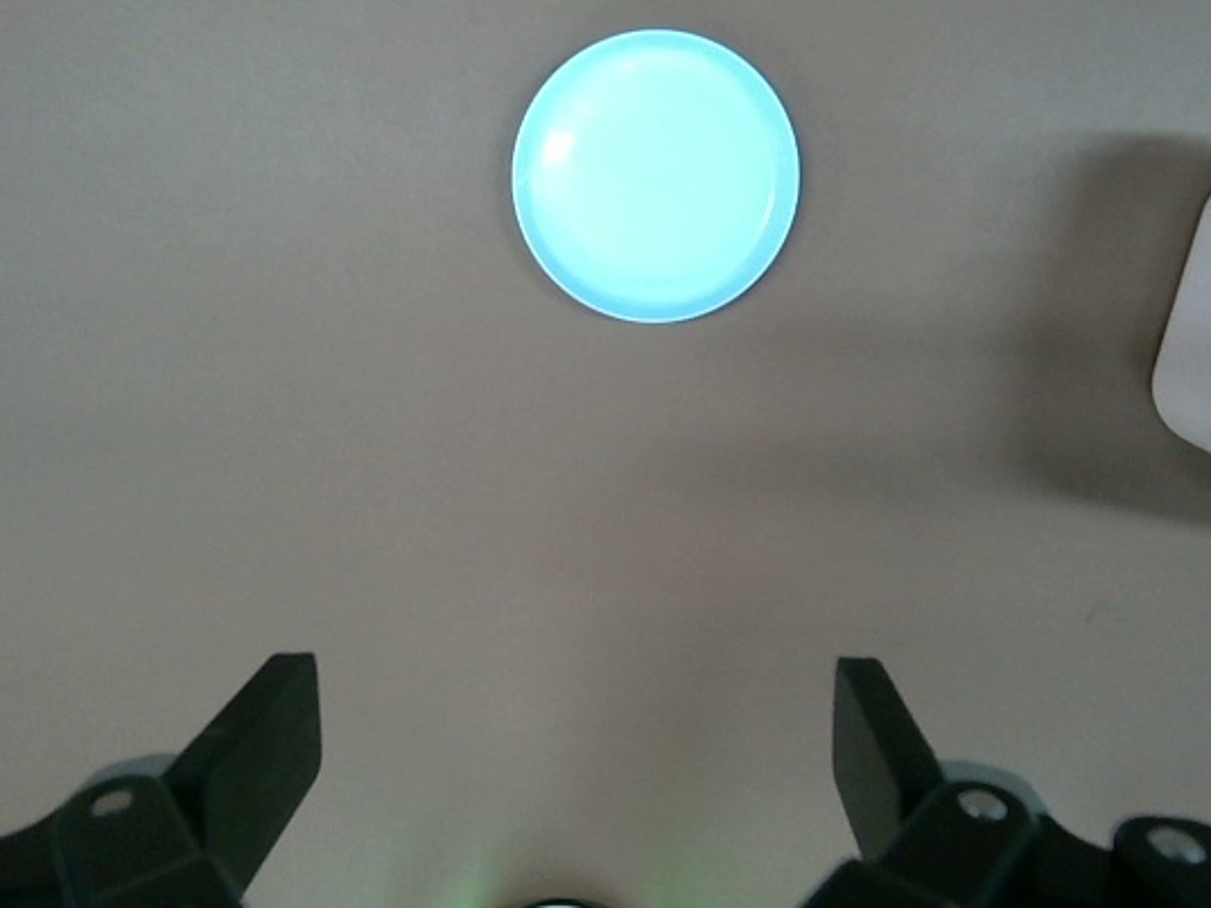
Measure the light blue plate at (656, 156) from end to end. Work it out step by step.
Physical size ~ 18.6 cm
Opposite edges: (656, 30), (656, 321)
Size in the image = 321 - 30 = 291 px
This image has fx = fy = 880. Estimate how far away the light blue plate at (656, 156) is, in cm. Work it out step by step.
Depth = focal length * physical size / size in the image = 880 * 18.6 / 291 = 56.2 cm
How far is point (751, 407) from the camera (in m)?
0.614
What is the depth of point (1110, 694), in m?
0.653
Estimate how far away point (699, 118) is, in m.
0.571
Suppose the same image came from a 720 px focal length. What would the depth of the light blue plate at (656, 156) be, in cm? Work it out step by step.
Depth = focal length * physical size / size in the image = 720 * 18.6 / 291 = 46.0 cm
